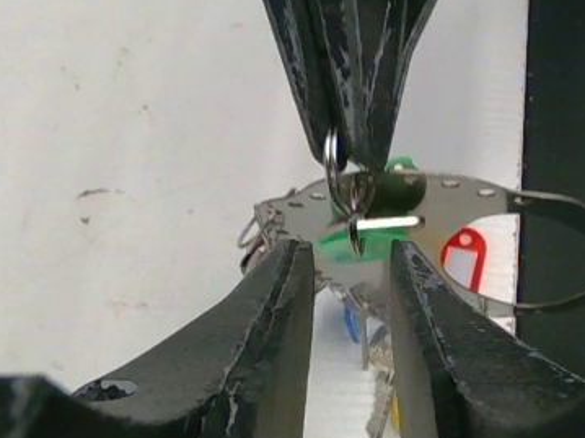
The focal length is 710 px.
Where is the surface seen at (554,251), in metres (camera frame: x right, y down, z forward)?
(0.131, 0.016, 0.345)

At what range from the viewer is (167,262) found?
0.39 meters

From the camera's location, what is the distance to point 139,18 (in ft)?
1.44

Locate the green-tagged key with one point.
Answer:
[378, 238]

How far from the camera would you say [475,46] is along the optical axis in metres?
0.39

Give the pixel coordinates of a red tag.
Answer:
(461, 254)

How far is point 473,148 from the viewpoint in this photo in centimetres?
36.9

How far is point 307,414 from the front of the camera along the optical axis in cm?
35.3

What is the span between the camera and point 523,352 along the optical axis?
0.09m

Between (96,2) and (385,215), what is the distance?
0.35m

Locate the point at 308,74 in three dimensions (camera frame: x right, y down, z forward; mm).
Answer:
(3, -29, 139)

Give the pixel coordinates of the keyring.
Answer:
[333,163]

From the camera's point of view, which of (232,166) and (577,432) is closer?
(577,432)

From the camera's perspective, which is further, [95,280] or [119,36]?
[119,36]

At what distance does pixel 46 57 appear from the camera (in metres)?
0.45

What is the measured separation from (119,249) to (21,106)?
0.12 meters

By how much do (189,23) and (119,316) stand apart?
6.96 inches

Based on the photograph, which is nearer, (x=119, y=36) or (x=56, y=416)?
(x=56, y=416)

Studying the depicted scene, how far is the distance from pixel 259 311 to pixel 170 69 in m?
0.34

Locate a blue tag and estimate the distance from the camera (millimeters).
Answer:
(351,328), 356 millimeters

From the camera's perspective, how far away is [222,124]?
1.331 feet
